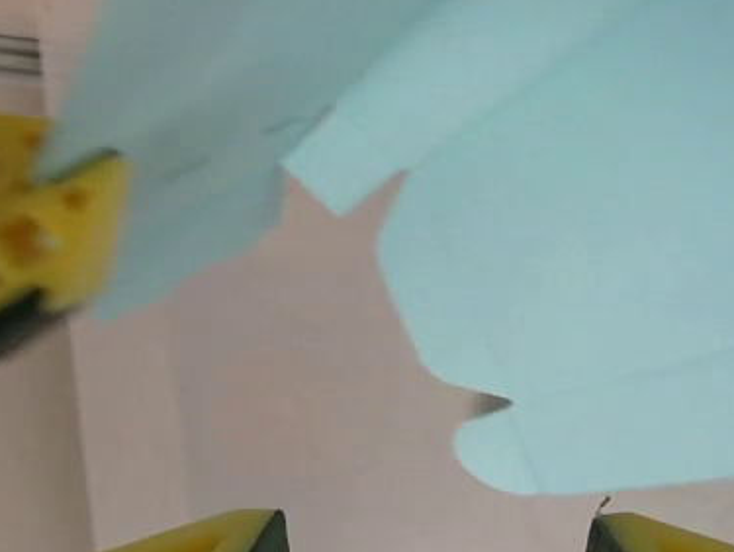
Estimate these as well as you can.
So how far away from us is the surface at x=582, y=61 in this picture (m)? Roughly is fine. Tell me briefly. The surface at x=582, y=61 sits 0.26 m from the camera.
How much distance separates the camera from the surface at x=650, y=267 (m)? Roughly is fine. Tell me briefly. The surface at x=650, y=267 lies at roughly 0.25 m from the camera.
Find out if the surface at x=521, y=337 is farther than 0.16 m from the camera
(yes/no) yes
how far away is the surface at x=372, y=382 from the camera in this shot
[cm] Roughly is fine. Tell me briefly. From the viewpoint of this photo, the surface at x=372, y=382 is 39 cm away.
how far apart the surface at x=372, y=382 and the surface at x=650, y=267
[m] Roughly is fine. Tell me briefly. From the surface at x=372, y=382 to the surface at x=650, y=267 it is 0.17 m.
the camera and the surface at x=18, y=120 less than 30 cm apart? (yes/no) yes
